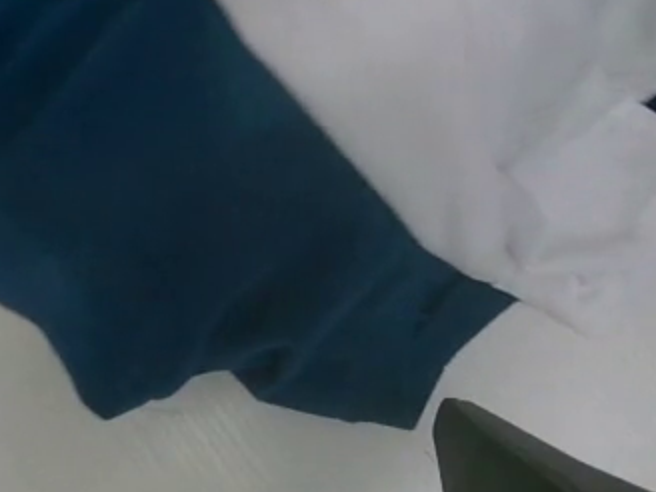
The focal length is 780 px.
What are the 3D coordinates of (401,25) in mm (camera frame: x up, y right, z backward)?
(64, 20, -240)

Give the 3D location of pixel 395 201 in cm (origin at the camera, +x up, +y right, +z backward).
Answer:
(1.3, 1.9, -24.5)

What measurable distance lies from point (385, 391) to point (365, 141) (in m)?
0.13

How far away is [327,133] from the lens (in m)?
0.24

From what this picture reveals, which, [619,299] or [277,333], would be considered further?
[619,299]

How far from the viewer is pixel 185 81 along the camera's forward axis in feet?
0.78

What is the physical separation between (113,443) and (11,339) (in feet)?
0.23

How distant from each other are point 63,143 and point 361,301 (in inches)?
4.31

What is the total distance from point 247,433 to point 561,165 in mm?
173

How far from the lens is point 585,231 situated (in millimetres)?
340

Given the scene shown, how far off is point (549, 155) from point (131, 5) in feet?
0.57

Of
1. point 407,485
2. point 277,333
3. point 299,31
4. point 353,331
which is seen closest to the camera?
point 299,31

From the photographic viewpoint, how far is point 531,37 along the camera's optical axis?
265mm

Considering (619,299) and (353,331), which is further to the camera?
(619,299)

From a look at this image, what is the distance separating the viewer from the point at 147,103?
0.776 feet

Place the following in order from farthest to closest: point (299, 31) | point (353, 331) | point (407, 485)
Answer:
point (407, 485) > point (353, 331) > point (299, 31)

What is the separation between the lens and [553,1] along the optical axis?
26.5cm

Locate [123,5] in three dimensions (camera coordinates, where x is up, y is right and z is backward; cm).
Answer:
(7.8, -6.7, -25.6)

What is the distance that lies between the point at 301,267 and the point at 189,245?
0.04 m

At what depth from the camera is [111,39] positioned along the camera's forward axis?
243mm

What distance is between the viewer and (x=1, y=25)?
0.828 feet

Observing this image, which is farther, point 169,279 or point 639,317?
point 639,317

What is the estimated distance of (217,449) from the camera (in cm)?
34.3
